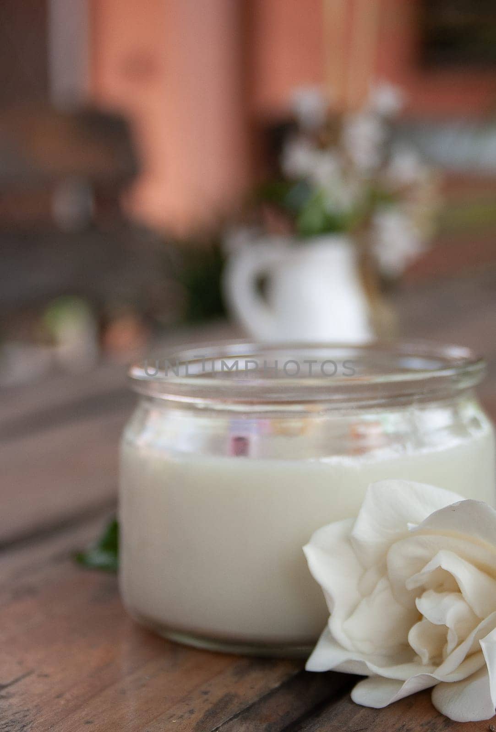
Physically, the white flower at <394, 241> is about 4.2 cm in length.
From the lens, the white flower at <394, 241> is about 82.8 cm away.
